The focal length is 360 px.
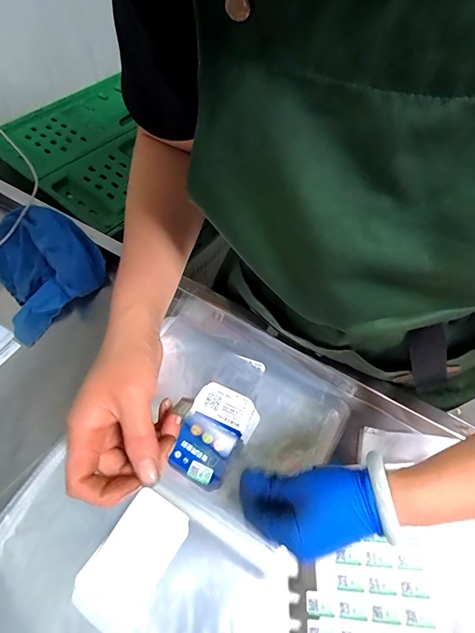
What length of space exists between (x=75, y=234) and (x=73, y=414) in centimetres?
33.0

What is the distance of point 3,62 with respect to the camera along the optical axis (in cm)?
76.2

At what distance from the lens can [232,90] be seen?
0.190m

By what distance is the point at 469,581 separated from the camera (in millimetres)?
353

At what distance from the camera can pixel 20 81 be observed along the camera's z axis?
2.647 ft

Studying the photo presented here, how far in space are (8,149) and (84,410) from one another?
2.122 feet

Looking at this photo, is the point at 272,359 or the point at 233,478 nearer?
the point at 233,478

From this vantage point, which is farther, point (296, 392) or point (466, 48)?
point (296, 392)

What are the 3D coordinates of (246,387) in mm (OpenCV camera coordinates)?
(11, 90, 464)

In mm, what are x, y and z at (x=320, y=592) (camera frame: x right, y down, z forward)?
(77, 257, 351)

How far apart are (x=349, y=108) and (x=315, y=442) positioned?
0.372 meters

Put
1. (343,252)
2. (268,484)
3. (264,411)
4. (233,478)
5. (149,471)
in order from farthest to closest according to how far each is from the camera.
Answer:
(264,411)
(233,478)
(268,484)
(149,471)
(343,252)

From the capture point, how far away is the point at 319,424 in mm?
450

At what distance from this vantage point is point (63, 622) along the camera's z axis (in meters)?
0.340

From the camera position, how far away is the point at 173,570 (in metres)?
0.365

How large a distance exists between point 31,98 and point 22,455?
34.95 inches

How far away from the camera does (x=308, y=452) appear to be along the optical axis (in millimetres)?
437

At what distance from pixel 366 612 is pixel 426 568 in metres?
0.068

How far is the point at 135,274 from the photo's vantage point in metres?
0.318

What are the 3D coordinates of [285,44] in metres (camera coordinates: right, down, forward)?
(0.023, -0.130, 0.165)

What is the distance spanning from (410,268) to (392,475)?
0.619ft

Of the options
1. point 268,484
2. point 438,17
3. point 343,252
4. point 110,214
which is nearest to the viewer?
point 438,17

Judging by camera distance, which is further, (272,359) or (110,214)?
(110,214)
